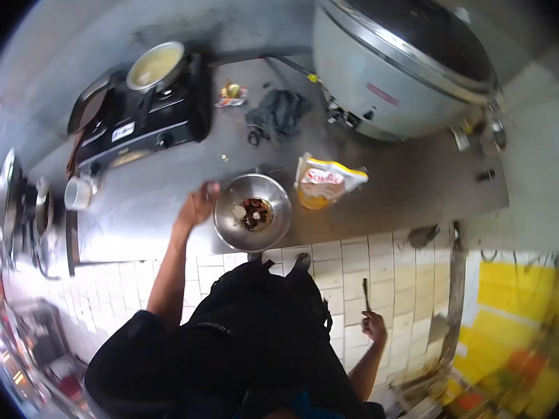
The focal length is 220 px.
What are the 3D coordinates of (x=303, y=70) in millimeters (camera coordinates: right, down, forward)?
(72, -438, 572)

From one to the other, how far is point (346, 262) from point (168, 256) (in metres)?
1.193

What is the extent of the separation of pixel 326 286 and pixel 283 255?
35.9 centimetres

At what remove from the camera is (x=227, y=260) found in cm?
137.2

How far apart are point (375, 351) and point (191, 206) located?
613 millimetres

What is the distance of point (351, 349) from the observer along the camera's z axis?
1.228 metres

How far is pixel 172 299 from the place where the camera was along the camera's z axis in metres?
0.384

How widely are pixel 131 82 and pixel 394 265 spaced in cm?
170.1

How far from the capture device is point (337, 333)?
126.0 cm

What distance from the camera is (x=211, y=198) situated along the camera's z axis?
0.487m

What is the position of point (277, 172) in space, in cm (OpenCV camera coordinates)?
(-0.5, -10.6, 60.5)

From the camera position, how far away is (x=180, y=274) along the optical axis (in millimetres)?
401

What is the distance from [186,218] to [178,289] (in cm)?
15.2

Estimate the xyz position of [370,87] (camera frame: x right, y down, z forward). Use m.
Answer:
(0.173, -0.239, 0.340)

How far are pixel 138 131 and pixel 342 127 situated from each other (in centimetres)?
65.6

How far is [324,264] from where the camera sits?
1.339 m

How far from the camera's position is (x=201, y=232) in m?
1.365

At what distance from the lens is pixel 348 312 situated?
127.1 centimetres
